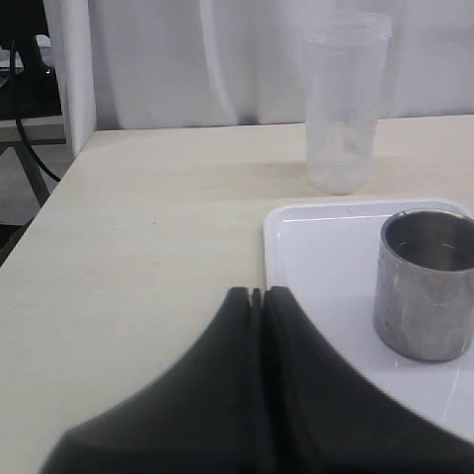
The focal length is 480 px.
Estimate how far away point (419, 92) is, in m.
0.66
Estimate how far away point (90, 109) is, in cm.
65.4
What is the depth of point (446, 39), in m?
0.62
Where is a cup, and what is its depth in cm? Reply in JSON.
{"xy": [437, 254], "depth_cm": 34.1}
